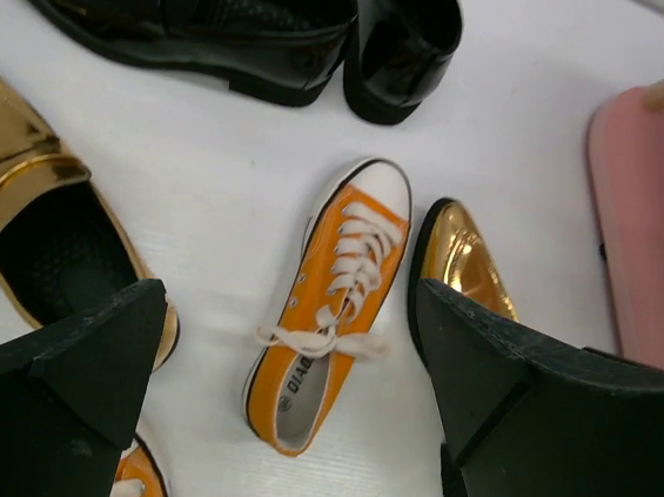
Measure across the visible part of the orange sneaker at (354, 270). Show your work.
Physical size ≈ 23.6 cm
Edges: (272, 445), (401, 171)
Size in the image = √((401 - 272)² + (445 - 171)²) = 303 px
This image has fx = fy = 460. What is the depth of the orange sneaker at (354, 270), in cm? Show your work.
Distance from the camera = focal length × physical size / size in the image = 460 × 23.6 / 303 = 35.8 cm
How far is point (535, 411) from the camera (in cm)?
7.3
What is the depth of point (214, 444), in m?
0.348
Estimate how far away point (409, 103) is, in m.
0.406
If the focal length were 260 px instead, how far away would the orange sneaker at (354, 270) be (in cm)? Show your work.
Distance from the camera = focal length × physical size / size in the image = 260 × 23.6 / 303 = 20.3 cm
